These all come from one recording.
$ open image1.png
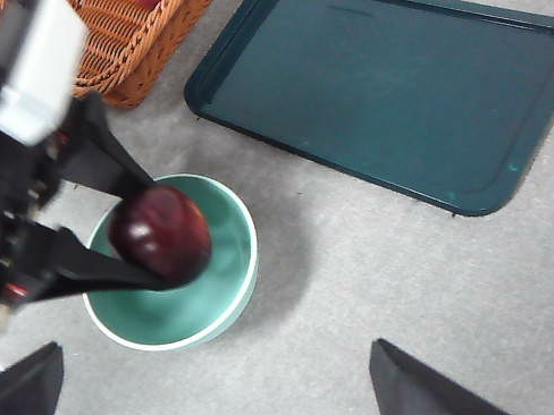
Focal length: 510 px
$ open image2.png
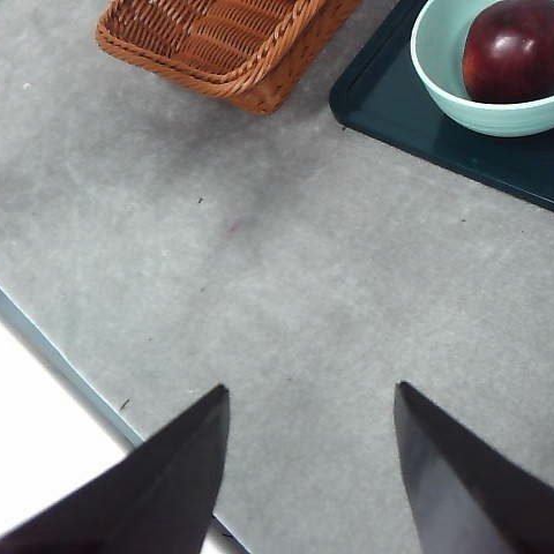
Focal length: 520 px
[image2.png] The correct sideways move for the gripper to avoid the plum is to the left.
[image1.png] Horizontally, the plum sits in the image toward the left.
